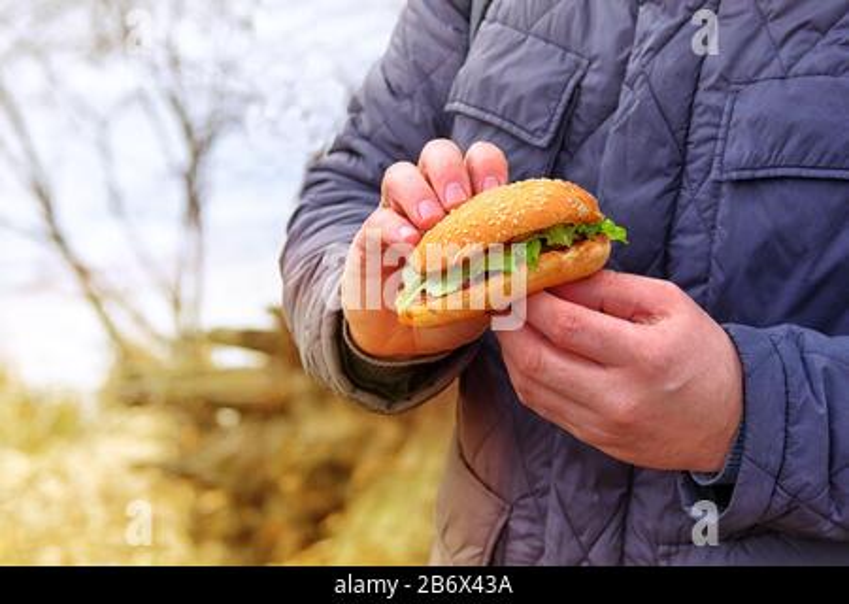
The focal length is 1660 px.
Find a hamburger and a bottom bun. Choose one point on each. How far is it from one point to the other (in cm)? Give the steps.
Hamburger: pixel (504, 251), depth ≈ 80.3 cm
Bottom bun: pixel (502, 285), depth ≈ 78.6 cm
Offset in the image plane ≈ 1.7 cm
Depth offset = 80.3 - 78.6 = 1.7 cm
Total distance = √(offset in the image plane² + depth offset²) = √(1.7² + 1.7²) = 2.4 cm
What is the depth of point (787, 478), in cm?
76.1
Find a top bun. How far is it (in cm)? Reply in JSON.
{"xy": [504, 219], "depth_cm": 79.2}
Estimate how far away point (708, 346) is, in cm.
75.1
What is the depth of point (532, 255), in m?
0.793
